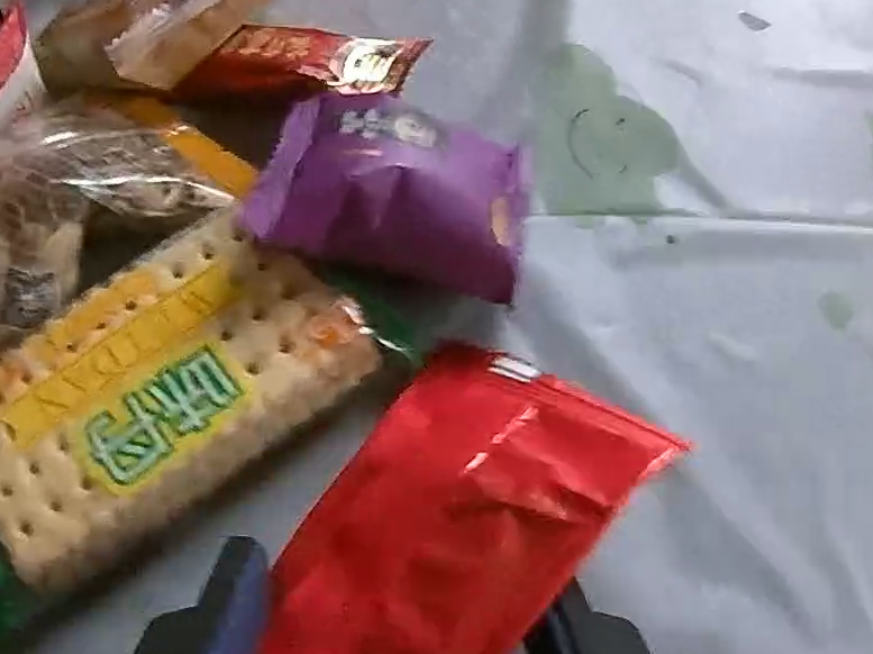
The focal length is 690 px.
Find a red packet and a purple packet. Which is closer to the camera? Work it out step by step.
Red packet: at (442, 600), depth ~ 9.7 cm
Purple packet: at (397, 196), depth ~ 13.6 cm
Compare the depths: 9.7 < 13.6
Closer: red packet
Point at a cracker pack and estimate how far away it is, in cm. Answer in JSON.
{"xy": [161, 420], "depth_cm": 12.6}
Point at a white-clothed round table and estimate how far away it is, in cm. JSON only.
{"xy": [790, 285], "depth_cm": 15.8}
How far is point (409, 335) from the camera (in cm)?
14.8
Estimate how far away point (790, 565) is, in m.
0.129
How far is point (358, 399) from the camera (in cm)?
14.6
